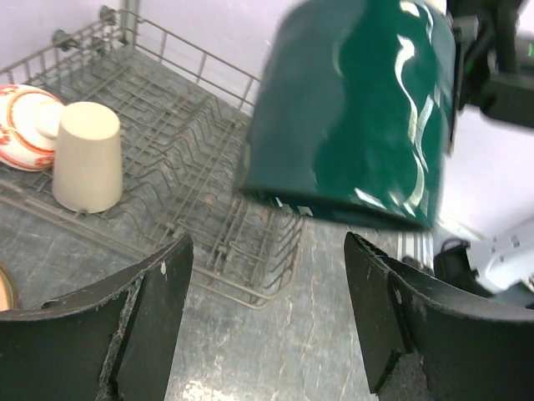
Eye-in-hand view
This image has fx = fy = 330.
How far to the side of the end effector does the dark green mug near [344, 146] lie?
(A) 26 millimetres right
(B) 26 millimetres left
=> A
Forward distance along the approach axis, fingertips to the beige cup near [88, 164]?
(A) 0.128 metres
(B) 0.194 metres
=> B
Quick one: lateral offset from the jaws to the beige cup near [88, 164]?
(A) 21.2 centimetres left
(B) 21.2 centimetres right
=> A
